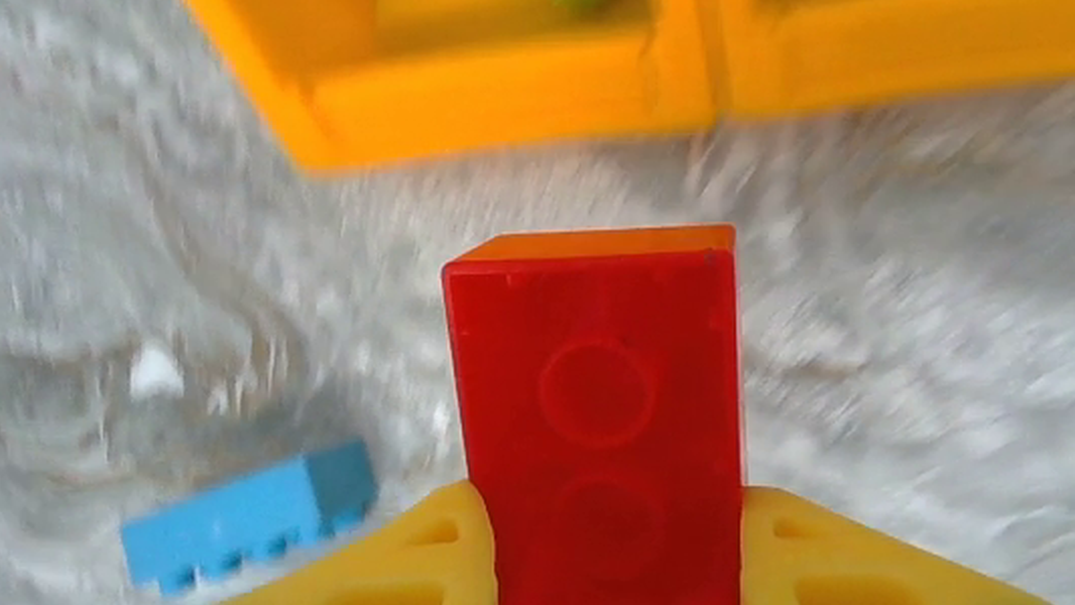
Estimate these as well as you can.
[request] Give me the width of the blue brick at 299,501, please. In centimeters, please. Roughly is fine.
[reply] 2
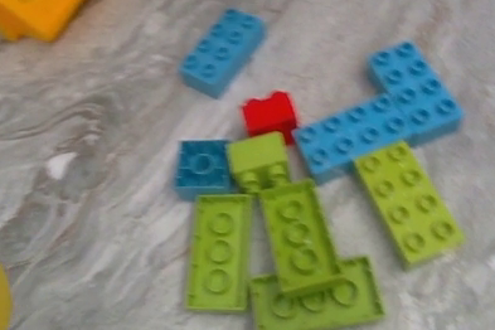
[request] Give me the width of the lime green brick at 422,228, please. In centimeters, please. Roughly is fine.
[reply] 3
